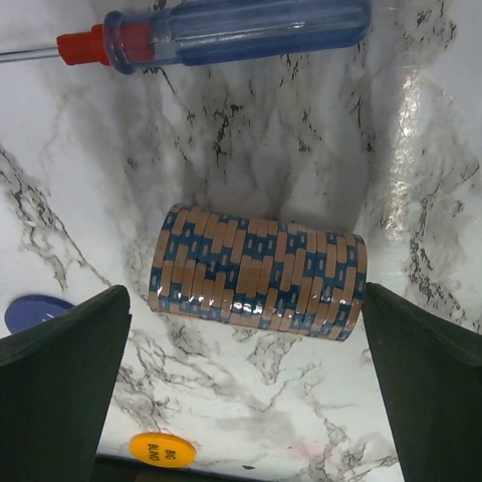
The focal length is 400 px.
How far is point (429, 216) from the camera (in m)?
0.148
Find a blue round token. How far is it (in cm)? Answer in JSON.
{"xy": [30, 310], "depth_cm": 19.6}
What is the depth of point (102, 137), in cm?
13.7
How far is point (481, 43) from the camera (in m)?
0.111
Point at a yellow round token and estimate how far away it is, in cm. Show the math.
Location: (166, 451)
Edge pixels: (129, 447), (195, 453)
Size in the image = √((195 − 129)² + (453 − 447)²) = 66 px
Real size ≈ 4.9 cm
Distance from the camera = focal length × real size ÷ size in the image = 400 × 4.9 ÷ 66 = 29.7 cm
